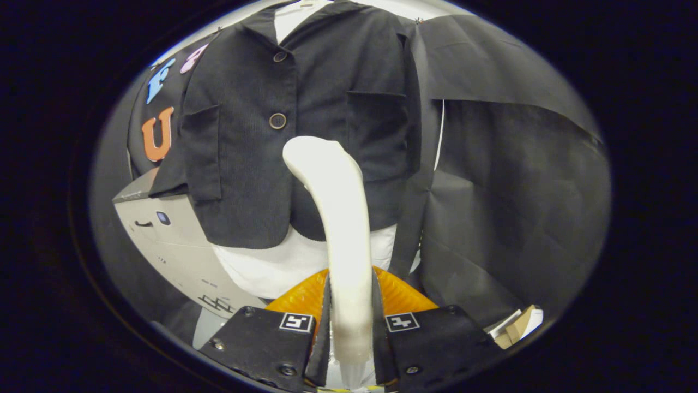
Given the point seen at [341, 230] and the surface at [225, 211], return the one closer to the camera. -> The point seen at [341, 230]
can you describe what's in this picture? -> a gripper with black and orange fingers is holding a curved white object in front of a dark buttoned jacket, with colorful letters and a pale box off to the left.
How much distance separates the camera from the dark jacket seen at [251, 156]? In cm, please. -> 15.8 centimeters
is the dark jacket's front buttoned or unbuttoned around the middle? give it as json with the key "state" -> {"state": "buttoned"}
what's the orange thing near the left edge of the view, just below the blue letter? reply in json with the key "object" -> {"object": "letter u"}
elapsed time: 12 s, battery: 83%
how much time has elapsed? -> 12 s
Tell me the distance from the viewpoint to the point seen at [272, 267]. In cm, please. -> 22.9 centimeters
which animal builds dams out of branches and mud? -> a beaver
